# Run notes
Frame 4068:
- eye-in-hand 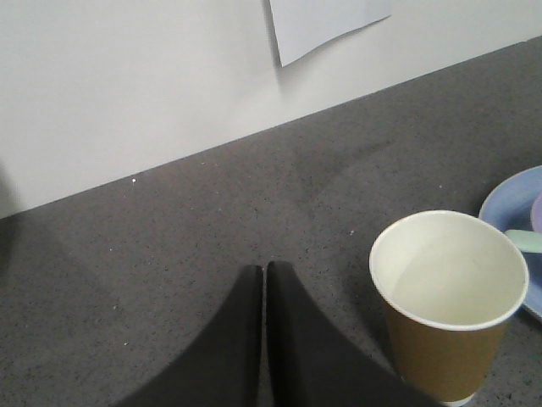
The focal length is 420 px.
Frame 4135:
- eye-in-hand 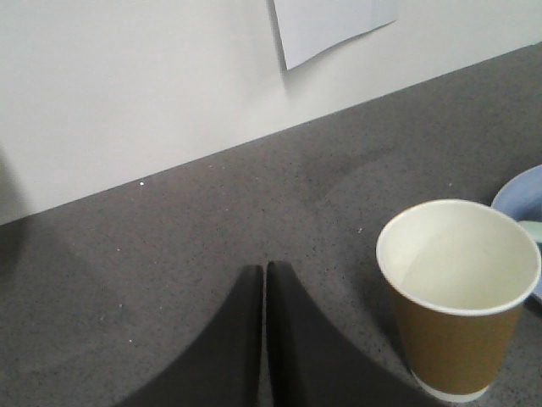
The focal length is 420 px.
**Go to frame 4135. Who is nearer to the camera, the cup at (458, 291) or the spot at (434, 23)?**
the cup at (458, 291)

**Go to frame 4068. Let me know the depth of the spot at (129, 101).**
58.1cm

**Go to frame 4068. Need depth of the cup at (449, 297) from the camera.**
30.2cm

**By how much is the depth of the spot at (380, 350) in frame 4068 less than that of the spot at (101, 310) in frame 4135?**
9.2cm

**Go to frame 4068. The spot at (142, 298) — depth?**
43.9cm

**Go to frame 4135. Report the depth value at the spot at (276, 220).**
48.5cm

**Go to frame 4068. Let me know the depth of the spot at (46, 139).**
58.4cm

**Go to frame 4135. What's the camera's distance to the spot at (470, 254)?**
28.9cm

